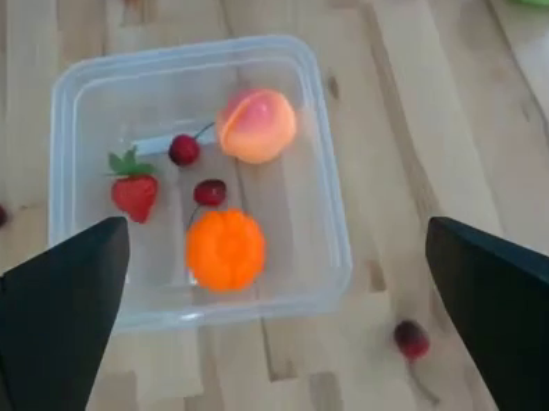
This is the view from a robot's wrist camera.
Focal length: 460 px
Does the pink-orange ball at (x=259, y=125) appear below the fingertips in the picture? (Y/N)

N

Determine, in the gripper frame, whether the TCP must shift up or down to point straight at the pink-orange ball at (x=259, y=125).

down

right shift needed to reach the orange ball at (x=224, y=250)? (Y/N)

N

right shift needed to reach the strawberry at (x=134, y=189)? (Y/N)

N

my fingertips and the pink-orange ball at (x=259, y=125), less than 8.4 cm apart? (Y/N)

N

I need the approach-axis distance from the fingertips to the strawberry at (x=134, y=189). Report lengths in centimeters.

18.8 cm

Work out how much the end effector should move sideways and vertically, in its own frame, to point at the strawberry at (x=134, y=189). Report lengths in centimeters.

9.0 cm to the left and 7.3 cm down

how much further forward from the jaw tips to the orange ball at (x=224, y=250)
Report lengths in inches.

5.7 in

